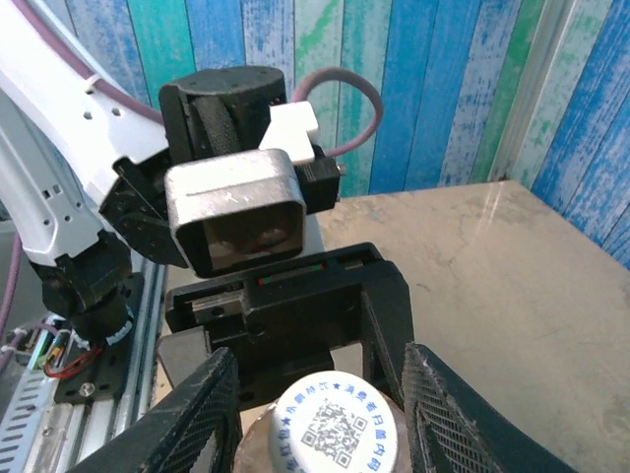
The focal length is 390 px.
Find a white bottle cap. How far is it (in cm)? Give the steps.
Position in the image: (333, 424)
Edge pixels: (272, 422), (394, 422)
Apparent span = 394 − 272 = 122 px
Physical span ≈ 2.7 cm
Depth = focal length × physical span / apparent span = 390 × 2.7 / 122 = 8.6 cm
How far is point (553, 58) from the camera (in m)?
0.715
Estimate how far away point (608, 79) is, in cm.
62.3
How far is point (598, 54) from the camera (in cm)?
63.6
